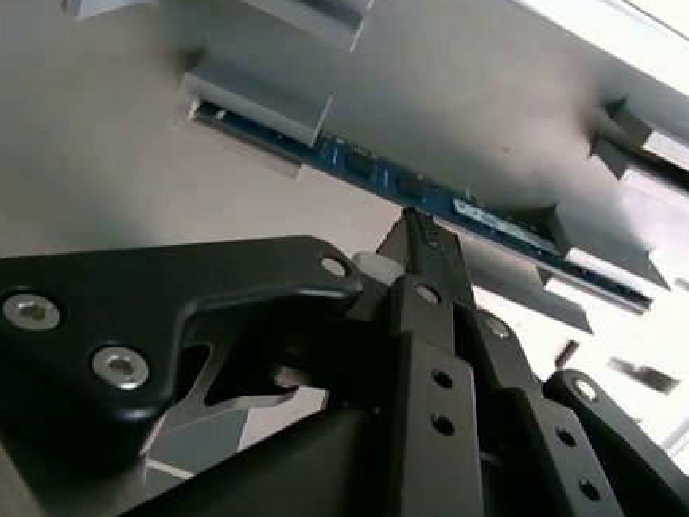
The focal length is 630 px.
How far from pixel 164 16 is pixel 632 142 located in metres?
0.133

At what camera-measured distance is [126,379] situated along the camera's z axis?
75 millimetres

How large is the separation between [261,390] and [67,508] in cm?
4.5

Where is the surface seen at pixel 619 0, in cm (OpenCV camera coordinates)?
(7.3, -6.8, 16.6)

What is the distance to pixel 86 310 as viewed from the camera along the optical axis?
0.082 metres

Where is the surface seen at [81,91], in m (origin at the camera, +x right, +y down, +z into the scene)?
(-0.075, -0.047, 0.185)

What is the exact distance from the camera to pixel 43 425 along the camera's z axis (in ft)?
0.241

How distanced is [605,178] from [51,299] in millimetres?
157

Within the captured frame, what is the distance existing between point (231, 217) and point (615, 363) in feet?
0.480

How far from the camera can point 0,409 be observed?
7.5 cm

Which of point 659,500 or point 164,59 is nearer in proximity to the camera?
point 659,500

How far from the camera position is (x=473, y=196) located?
0.626ft

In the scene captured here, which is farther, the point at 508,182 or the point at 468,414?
the point at 508,182

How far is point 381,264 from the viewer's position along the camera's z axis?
0.138m

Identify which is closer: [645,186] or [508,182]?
[645,186]

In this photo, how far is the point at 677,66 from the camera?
172mm

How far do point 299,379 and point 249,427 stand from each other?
0.158 m

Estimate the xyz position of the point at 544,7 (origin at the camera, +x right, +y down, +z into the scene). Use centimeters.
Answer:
(5.3, -6.7, 16.8)

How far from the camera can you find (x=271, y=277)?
0.106 meters

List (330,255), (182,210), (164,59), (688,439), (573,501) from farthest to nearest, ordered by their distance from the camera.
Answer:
(688,439) → (182,210) → (164,59) → (330,255) → (573,501)

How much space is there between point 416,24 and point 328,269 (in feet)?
0.281

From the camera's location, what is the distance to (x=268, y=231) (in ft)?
0.661

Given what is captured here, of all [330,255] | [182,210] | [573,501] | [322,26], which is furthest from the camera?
[182,210]
